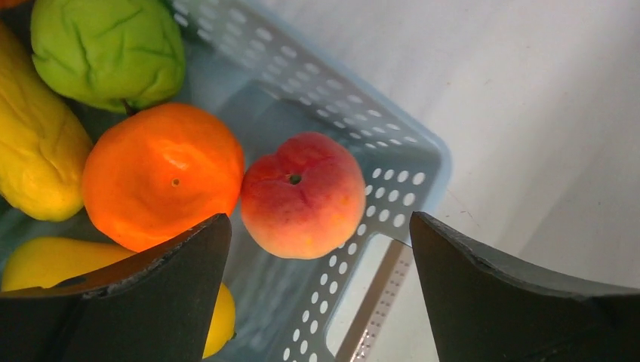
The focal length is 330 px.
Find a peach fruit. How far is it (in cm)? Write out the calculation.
Location: (303, 200)
Opposite edges: (250, 234), (357, 163)
Span in pixels = √((357 - 250)² + (234 - 163)²) = 128 px
Physical span ≈ 7.6 cm
Depth = focal length · physical span / span in pixels = 330 · 7.6 / 128 = 19.6 cm
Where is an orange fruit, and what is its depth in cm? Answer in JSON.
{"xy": [163, 175], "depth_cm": 16.2}
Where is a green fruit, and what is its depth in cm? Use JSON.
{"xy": [107, 45], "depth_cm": 14.7}
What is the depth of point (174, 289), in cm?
9.5
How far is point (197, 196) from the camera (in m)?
0.17
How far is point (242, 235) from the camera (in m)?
0.23
